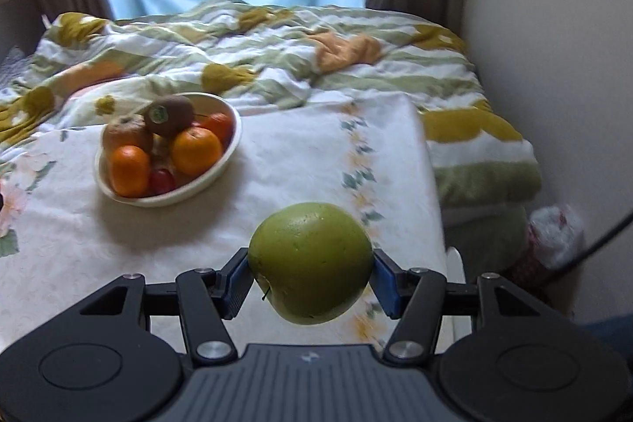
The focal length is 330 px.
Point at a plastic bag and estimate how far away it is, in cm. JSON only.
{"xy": [556, 233], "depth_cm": 56.6}
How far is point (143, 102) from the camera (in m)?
0.775
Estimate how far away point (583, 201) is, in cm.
53.6
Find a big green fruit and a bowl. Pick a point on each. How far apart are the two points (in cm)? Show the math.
Big green fruit: at (310, 255), depth ≈ 11.3 cm
Bowl: at (208, 105), depth ≈ 42.5 cm
Gap in the image plane ≈ 18.6 cm
Depth gap = 42.5 - 11.3 = 31.2 cm
Straight-line distance = √(gap in the image plane² + depth gap²) = √(18.6² + 31.2²) = 36.3 cm
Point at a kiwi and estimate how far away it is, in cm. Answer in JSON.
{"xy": [168, 114], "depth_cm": 33.6}
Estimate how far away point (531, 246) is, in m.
0.595
